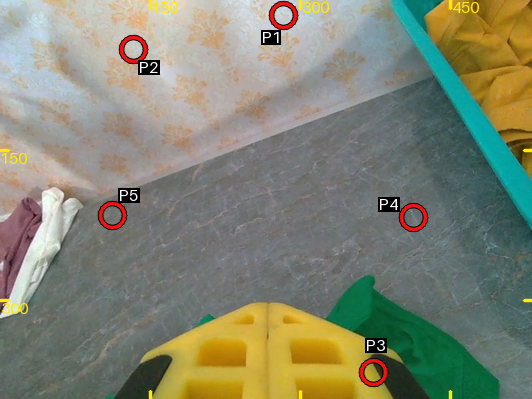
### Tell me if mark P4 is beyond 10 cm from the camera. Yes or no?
Yes

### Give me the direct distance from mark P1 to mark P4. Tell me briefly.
28.6 cm or so.

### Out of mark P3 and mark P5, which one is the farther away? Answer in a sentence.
Mark P5 is deeper.

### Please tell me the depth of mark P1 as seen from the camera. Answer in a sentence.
Its depth is about 39.9 cm.

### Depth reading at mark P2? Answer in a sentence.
The depth is 42.9 cm.

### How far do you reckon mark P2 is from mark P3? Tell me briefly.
48.0 cm or so.

